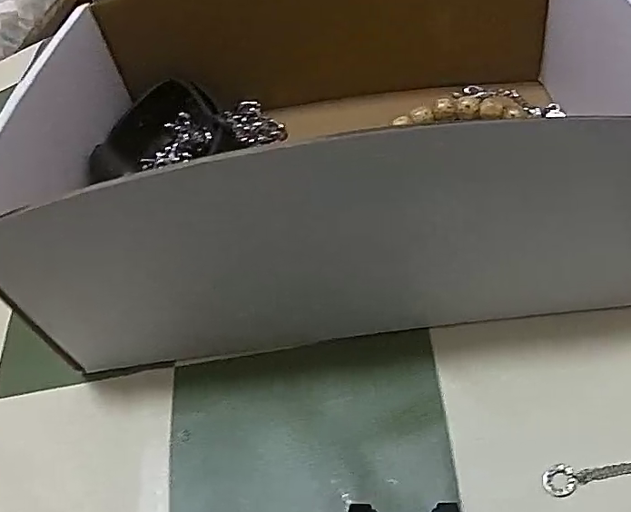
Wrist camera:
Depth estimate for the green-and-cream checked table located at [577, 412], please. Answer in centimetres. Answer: 12.4 centimeters
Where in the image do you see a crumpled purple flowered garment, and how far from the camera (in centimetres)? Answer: Not in this picture
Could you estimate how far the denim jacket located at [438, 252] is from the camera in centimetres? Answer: No denim jacket in view
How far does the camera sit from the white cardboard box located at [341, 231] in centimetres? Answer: 11.7 centimeters
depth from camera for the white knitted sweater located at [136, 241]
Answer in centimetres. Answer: Not found
